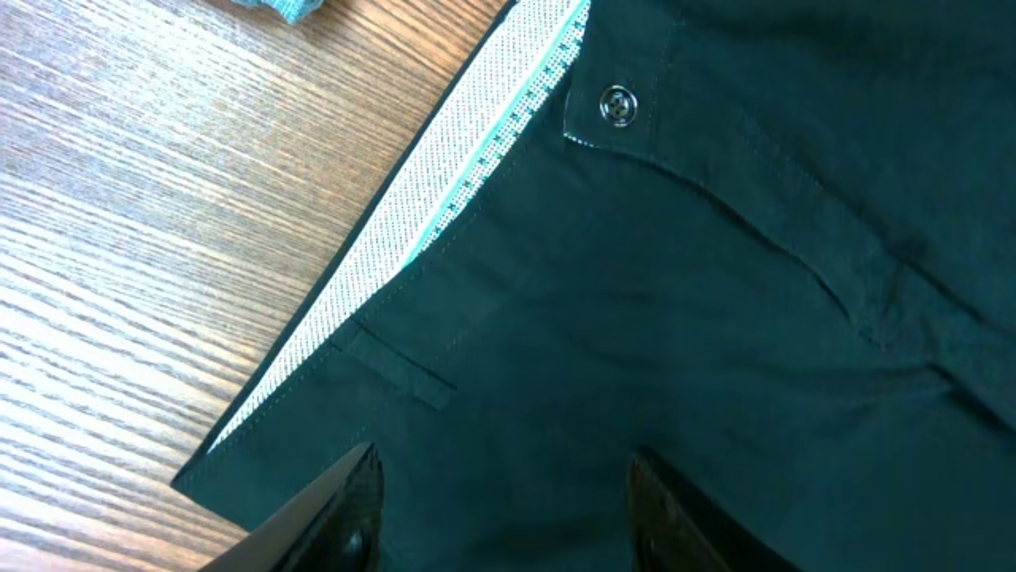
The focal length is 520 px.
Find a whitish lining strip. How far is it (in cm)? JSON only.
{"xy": [461, 207], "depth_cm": 19.4}
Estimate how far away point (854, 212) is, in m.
0.226
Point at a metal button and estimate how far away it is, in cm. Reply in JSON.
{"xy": [618, 105], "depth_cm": 19.3}
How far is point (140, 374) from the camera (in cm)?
18.3
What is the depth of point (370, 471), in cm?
8.9
